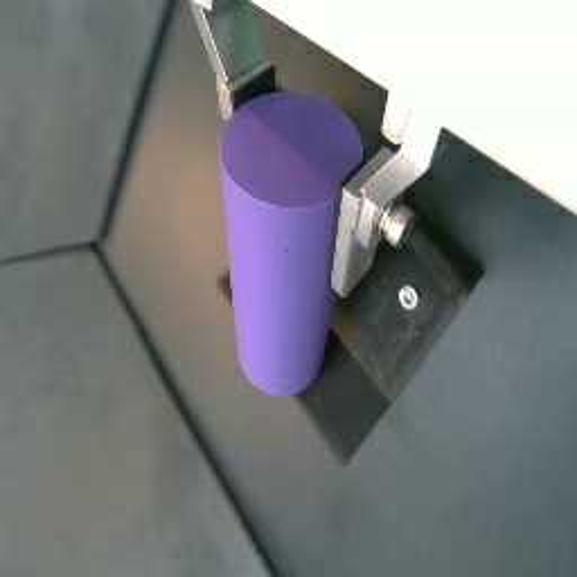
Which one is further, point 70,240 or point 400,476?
point 70,240

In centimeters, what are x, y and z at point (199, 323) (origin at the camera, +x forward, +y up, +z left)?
(30.8, -2.3, 7.2)

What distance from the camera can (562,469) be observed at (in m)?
0.17

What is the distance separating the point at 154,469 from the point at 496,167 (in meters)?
0.30

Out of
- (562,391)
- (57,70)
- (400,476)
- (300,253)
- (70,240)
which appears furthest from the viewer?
(70,240)

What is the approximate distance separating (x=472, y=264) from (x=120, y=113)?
1.012 feet

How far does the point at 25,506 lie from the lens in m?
0.29

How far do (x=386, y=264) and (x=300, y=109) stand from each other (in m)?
0.10

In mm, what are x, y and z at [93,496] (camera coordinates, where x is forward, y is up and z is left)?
(294, -132, 159)

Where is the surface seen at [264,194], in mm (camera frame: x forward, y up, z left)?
(113, 22, 5)

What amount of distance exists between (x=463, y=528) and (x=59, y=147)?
40.2cm

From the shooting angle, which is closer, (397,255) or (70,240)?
(397,255)

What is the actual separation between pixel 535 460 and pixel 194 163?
277mm

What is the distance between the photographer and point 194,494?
29.1 centimetres

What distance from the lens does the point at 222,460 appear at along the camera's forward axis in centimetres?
30.5

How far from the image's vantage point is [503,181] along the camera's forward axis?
17.8cm

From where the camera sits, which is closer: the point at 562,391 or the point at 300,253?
the point at 300,253

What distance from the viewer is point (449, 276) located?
131 millimetres

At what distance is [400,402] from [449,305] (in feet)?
0.18

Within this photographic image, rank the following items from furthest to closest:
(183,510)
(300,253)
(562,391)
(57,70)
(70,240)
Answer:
(70,240) > (57,70) > (183,510) > (562,391) > (300,253)

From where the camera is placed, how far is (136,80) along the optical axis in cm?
31.4

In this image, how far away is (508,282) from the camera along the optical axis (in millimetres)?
180

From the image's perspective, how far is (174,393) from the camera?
0.33m
